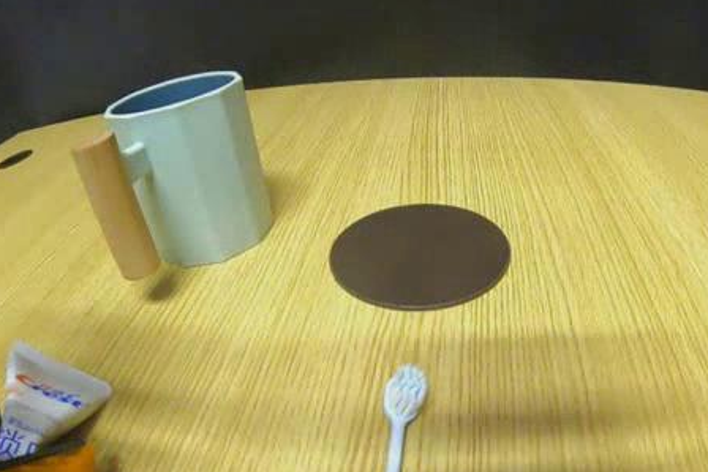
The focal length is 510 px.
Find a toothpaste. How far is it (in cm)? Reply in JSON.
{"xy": [59, 395], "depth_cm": 17.8}
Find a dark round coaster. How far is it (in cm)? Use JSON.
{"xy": [424, 253], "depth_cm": 25.7}
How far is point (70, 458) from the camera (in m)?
0.139
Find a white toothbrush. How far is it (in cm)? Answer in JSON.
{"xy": [410, 382], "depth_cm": 18.9}
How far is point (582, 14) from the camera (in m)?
0.425
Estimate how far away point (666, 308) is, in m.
0.212
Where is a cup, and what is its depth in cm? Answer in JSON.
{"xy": [171, 169], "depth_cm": 21.9}
